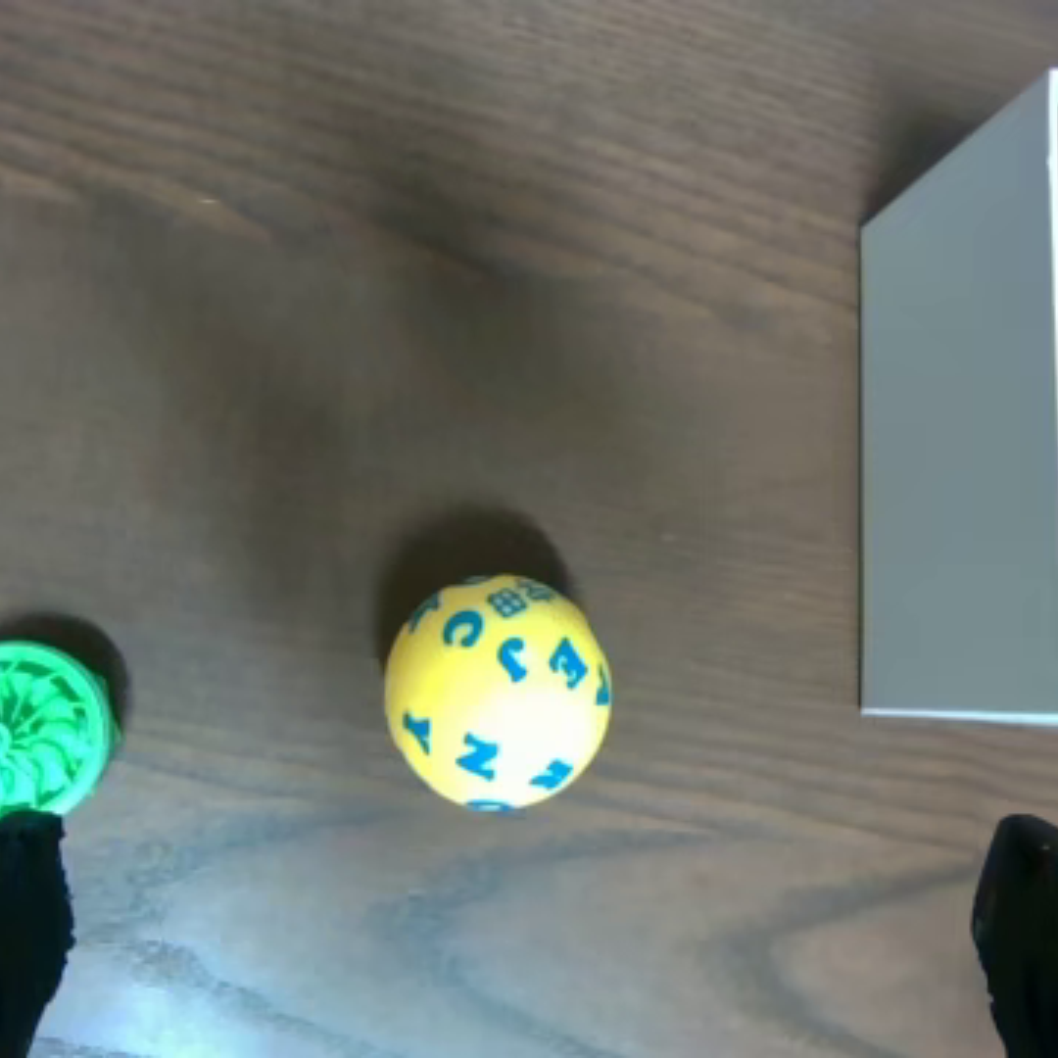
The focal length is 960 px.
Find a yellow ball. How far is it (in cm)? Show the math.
Position in the image: (498, 686)
Edges: (498, 577), (498, 809)
Size in the image = 809 - 577 = 232 px
True size ~ 6.3 cm
Distance from the camera = focal length * true size / size in the image = 960 * 6.3 / 232 = 26.1 cm
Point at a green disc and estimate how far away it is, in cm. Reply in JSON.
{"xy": [10, 724], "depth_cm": 25.7}
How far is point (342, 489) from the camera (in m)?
0.314
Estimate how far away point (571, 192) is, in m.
0.348
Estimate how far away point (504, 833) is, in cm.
30.6
